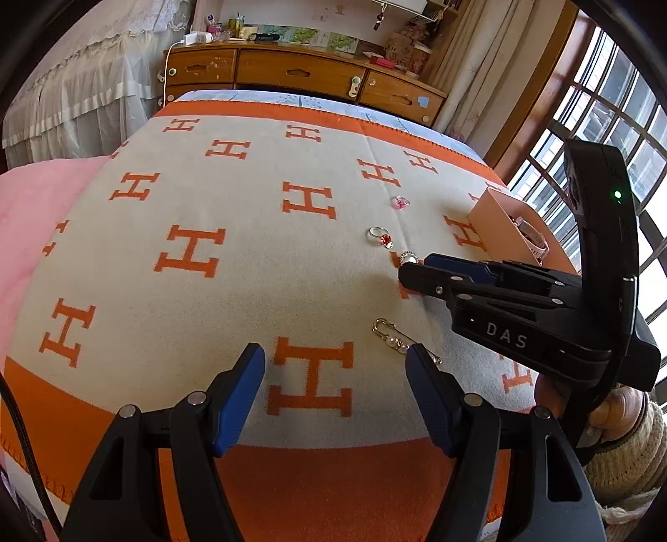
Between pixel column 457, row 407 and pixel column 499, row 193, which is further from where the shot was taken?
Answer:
pixel column 499, row 193
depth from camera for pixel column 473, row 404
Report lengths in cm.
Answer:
6.9 centimetres
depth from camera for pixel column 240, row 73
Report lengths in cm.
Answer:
69.4 centimetres
